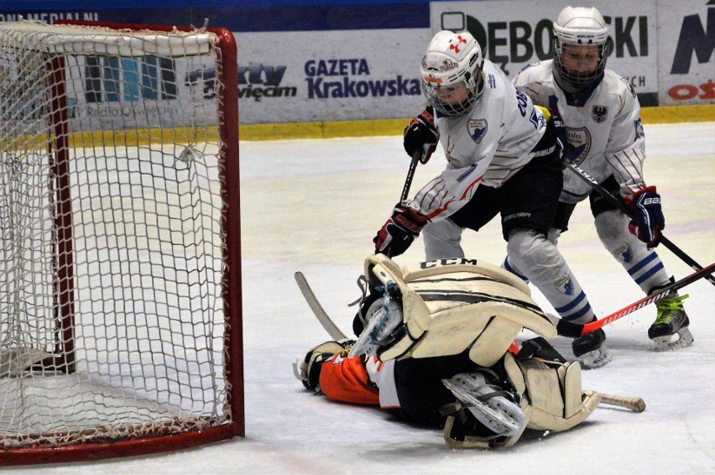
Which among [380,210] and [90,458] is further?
[380,210]

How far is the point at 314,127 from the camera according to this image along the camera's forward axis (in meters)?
18.6

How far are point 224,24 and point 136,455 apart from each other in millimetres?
13575

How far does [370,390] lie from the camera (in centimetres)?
560

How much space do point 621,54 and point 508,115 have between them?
12.6 meters

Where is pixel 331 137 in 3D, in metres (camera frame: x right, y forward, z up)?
(-0.22, 18.59, 0.84)

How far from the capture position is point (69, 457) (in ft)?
15.7

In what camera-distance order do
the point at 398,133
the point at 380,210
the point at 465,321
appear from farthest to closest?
1. the point at 398,133
2. the point at 380,210
3. the point at 465,321

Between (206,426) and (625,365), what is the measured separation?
6.00 feet

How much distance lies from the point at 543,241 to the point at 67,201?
4.62 ft

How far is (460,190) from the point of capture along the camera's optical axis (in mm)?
6121

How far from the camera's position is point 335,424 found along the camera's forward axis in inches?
213

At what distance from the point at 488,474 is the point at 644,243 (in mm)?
2783

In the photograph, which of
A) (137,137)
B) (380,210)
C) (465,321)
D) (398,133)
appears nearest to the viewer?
(465,321)

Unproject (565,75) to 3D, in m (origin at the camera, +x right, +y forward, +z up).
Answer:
(0.65, 7.00, 0.51)

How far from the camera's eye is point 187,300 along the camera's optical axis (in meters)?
7.99

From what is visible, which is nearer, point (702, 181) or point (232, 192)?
point (232, 192)

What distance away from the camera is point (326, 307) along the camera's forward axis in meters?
7.97

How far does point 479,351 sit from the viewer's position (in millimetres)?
4906

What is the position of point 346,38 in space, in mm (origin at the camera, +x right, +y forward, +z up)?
(-94, 18391, 1646)

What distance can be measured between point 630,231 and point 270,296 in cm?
187

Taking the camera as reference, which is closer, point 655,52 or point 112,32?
point 112,32

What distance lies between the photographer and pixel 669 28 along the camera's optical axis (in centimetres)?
1878
